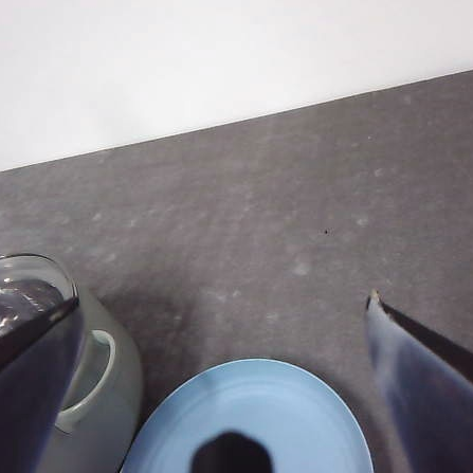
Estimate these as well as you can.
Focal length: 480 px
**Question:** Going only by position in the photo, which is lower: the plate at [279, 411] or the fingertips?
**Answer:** the plate at [279, 411]

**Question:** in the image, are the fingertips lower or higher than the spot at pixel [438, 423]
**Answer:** higher

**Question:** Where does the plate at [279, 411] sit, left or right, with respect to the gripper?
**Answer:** right

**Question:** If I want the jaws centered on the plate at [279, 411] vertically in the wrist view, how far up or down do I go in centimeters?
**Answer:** down: 22.5

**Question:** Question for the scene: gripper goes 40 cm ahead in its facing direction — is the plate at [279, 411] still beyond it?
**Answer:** no

